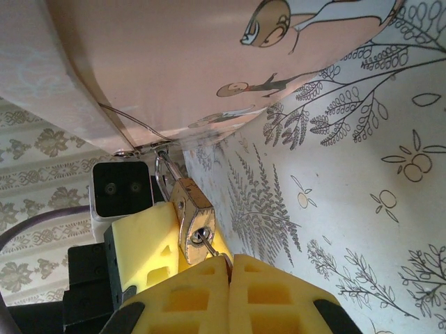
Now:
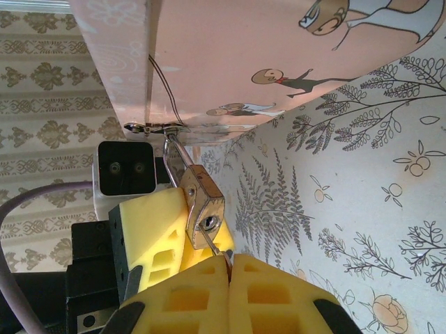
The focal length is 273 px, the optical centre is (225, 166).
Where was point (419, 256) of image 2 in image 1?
[426, 291]
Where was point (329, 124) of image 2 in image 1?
[303, 112]
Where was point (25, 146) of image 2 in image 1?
[24, 157]
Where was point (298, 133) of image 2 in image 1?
[273, 124]
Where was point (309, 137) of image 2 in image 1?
[285, 129]
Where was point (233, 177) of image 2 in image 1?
[223, 175]
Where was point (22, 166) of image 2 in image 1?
[24, 178]
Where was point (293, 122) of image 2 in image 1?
[267, 112]
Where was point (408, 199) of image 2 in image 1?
[406, 212]
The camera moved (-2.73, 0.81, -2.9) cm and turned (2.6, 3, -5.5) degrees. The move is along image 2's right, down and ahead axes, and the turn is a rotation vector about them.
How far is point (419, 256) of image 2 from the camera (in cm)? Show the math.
In image 1: (426, 291)
Lens distortion: small
With the camera's turn undone = (426, 291) rotated by (-2.6, -3, 5.5) degrees = (396, 320)
Disparity in y = 320 - 256 = 64 px
Pixels from centre = 320 - 166 = 154 px
Depth = (focal length * move down - pixels from centre * move ahead) / disparity = (273 * 0.81 - 154 * (-2.9)) / 64 = (221.13 - (-446.6)) / 64 = 667.73 / 64 = 10.4 cm
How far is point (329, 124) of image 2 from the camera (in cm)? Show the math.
In image 1: (303, 112)
Lens distortion: small
With the camera's turn undone = (303, 112) rotated by (-2.6, -3, 5.5) degrees = (291, 132)
Disparity in x = 291 - 329 = -38 px
Pixels from centre = 291 - 225 = 66 px
Depth = (focal length * move right - pixels from centre * move ahead) / disparity = (273 * (-2.73) - 66 * (-2.9)) / (-38) = (-745.29 - (-191.4)) / (-38) = -553.89 / (-38) = 14.6 cm
